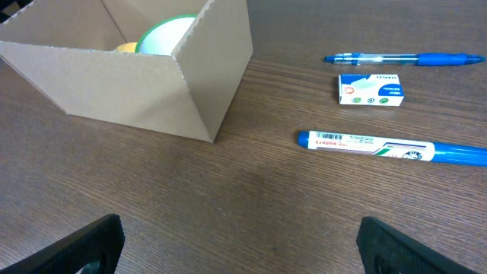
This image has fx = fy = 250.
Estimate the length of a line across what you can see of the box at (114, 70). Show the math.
Real size ~ 21.8 cm
Edges: (17, 70), (244, 70)
Size in pixels = 244 - 17 = 227 px
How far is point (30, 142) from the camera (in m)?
0.28
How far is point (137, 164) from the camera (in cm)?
23.8
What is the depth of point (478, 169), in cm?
18.6
